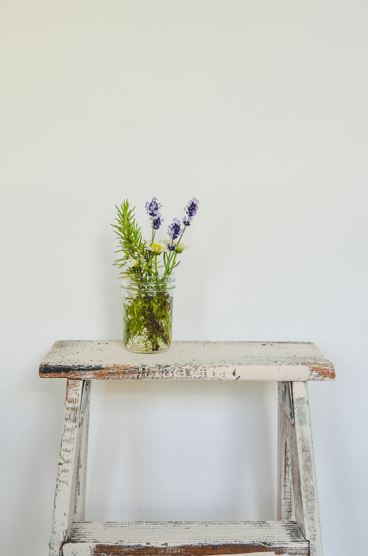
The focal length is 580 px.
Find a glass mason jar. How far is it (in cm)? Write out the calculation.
Position in the image: (148, 313)
Edges: (146, 352), (149, 276)
Apparent span = √((149 − 146)² + (352 − 276)²) = 76 px
Physical span ≈ 10.1 cm
Distance = focal length × physical span ÷ apparent span = 580 × 10.1 ÷ 76 = 77.1 cm
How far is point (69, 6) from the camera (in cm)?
87.1
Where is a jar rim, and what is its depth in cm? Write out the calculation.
Position in the image: (148, 282)
Edges: (120, 284), (174, 281)
Apparent span = √((174 − 120)² + (284 − 281)²) = 54 px
Physical span ≈ 7.2 cm
Distance = focal length × physical span ÷ apparent span = 580 × 7.2 ÷ 54 = 77.3 cm
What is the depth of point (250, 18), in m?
0.875
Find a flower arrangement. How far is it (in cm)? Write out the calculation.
Position in the image: (149, 274)
Edges: (144, 351), (154, 197)
Apparent span = √((154 − 144)² + (351 − 197)²) = 154 px
Physical span ≈ 20.4 cm
Distance = focal length × physical span ÷ apparent span = 580 × 20.4 ÷ 154 = 76.8 cm
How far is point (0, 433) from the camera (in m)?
0.903
